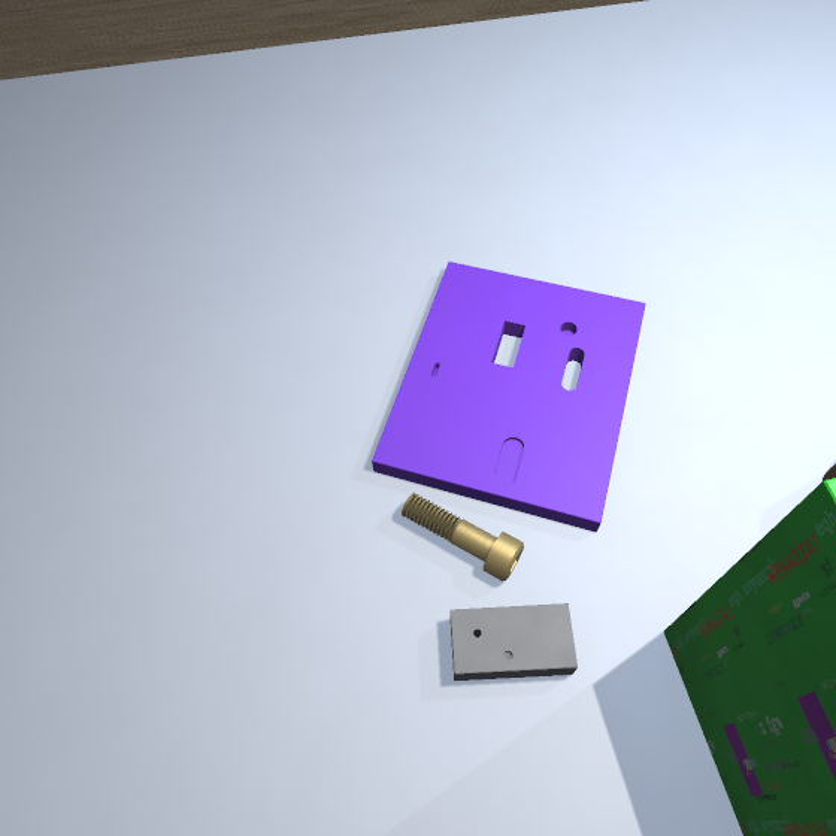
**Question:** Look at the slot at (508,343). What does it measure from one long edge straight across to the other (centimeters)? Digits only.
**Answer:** 2

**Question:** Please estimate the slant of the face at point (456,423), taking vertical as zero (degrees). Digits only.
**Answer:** 90

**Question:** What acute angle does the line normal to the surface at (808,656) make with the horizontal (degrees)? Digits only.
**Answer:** 0

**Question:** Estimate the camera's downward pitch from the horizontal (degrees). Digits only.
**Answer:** 60

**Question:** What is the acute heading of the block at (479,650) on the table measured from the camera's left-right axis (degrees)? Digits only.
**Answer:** 3

